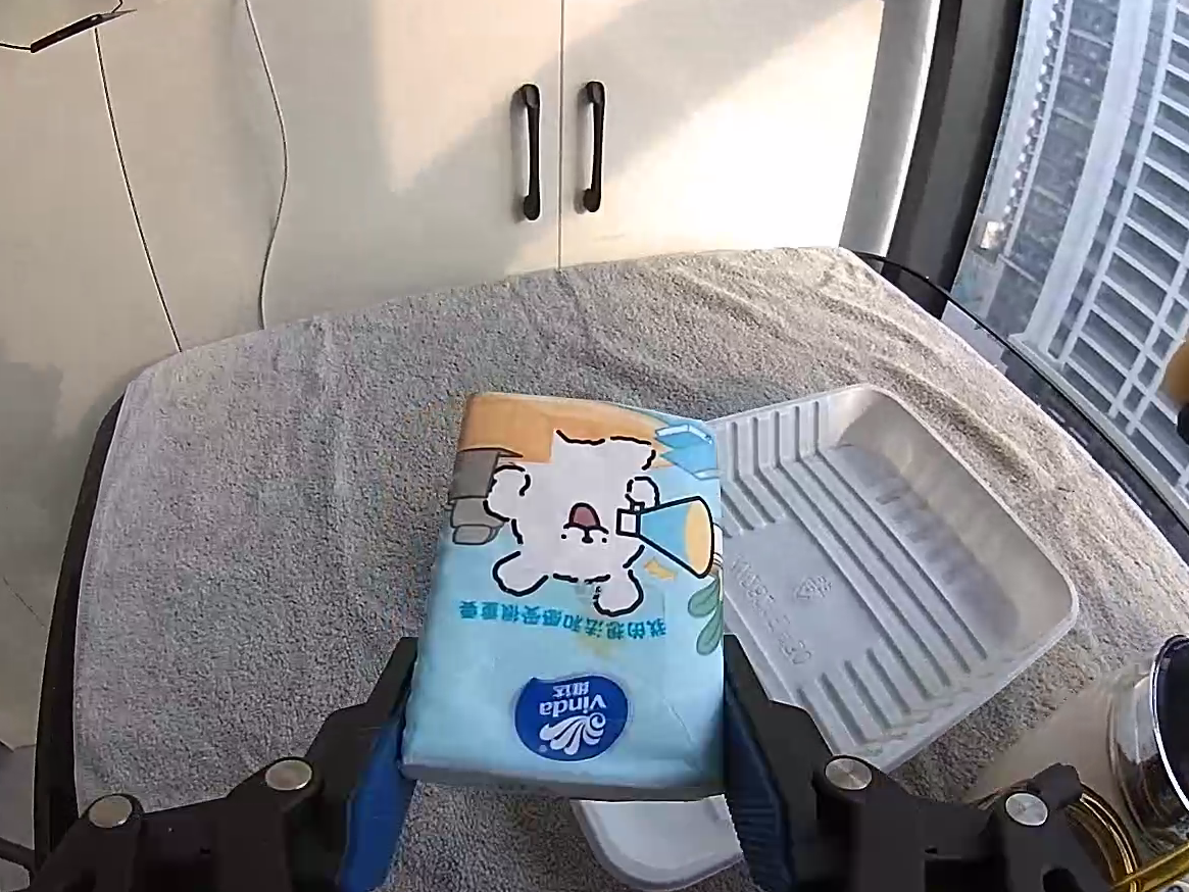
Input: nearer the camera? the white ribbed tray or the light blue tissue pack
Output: the light blue tissue pack
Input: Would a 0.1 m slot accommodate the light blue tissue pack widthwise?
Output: yes
